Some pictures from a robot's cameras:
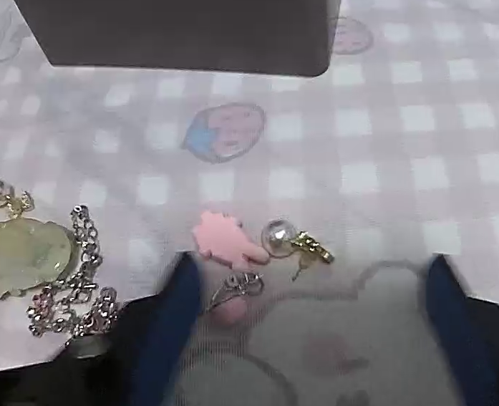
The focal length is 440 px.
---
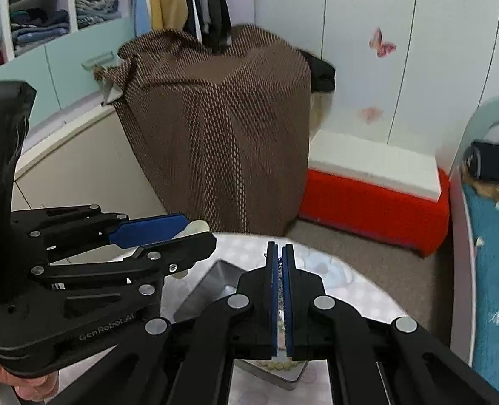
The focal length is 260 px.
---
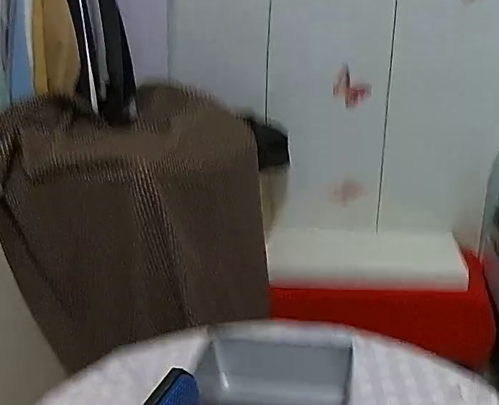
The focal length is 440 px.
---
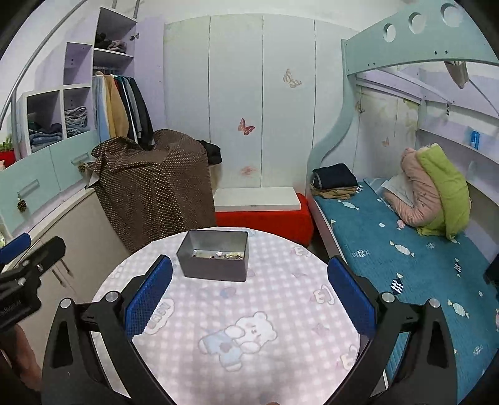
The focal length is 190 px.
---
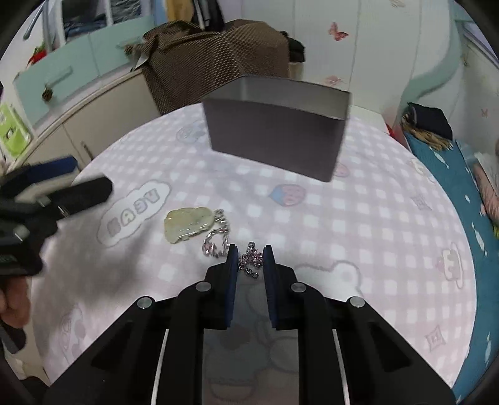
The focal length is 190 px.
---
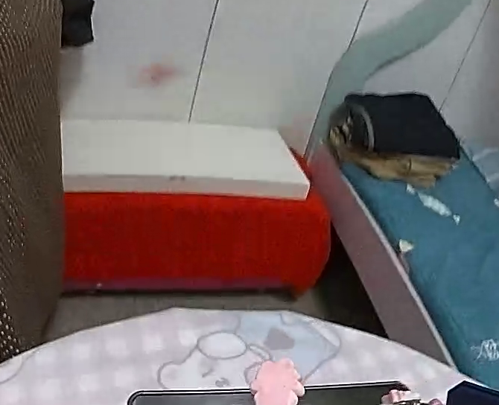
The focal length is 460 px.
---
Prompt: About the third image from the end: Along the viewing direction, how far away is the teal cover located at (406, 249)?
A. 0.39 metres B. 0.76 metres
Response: B

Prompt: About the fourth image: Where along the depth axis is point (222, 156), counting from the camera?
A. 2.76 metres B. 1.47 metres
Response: B

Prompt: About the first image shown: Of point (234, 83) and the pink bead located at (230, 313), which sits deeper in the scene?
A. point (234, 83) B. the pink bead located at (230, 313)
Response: A

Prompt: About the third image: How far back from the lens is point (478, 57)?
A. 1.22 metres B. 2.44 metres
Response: A

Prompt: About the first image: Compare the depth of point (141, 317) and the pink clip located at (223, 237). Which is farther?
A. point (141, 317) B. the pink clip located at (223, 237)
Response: B

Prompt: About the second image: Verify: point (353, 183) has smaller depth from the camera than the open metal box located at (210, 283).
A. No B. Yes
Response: A

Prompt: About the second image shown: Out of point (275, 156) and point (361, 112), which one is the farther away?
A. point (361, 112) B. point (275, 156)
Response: A

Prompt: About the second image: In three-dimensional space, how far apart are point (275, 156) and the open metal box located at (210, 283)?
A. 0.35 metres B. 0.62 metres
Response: B

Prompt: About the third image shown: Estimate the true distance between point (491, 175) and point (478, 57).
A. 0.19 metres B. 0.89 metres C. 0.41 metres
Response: C

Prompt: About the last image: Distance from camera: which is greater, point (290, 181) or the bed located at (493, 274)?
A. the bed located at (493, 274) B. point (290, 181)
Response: B

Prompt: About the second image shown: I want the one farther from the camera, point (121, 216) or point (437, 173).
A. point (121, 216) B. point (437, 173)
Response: B

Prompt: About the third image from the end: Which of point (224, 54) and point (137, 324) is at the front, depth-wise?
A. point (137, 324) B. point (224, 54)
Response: A

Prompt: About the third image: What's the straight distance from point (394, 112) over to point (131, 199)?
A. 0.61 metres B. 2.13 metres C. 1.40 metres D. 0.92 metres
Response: D

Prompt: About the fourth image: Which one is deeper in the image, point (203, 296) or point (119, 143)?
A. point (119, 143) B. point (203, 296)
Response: A

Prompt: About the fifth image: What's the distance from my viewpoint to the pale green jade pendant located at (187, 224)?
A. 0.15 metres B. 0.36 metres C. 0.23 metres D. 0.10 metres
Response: A

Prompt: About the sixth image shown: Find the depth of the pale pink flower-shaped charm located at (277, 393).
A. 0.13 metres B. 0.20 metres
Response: A

